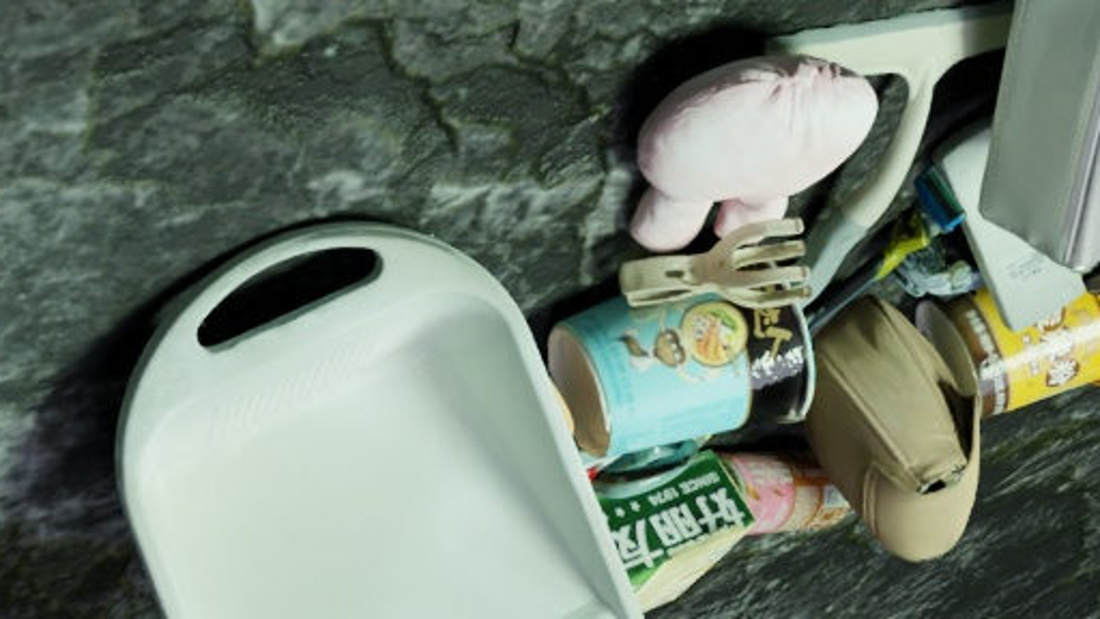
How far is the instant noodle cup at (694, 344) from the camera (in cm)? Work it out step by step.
Edges: (546, 369), (808, 292)
True size across the view ≈ 15.0 cm
Apparent size = sqrt((808 - 546)^2 + (369 - 292)^2) = 273 px
Focal length ≈ 1970 px
Distance from the camera = focal length * true size / apparent size = 1970 * 15.0 / 273 = 108.2 cm
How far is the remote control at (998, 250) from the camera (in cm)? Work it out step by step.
Edges: (948, 144), (1056, 318)
True size across the view ≈ 12.5 cm
Apparent size = sqrt((1056 - 948)^2 + (318 - 144)^2) = 205 px
Distance from the camera = focal length * true size / apparent size = 1970 * 12.5 / 205 = 120.1 cm
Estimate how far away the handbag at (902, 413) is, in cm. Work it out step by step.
Edges: (892, 307), (892, 555)
True size across the view ≈ 16.3 cm
Apparent size = 555 - 307 = 248 px
Distance from the camera = focal length * true size / apparent size = 1970 * 16.3 / 248 = 129.5 cm
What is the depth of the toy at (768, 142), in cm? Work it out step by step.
Edges: (638, 199), (877, 112)
True size across the view ≈ 12.8 cm
Apparent size = sqrt((877 - 638)^2 + (199 - 112)^2) = 254 px
Distance from the camera = focal length * true size / apparent size = 1970 * 12.8 / 254 = 99.3 cm
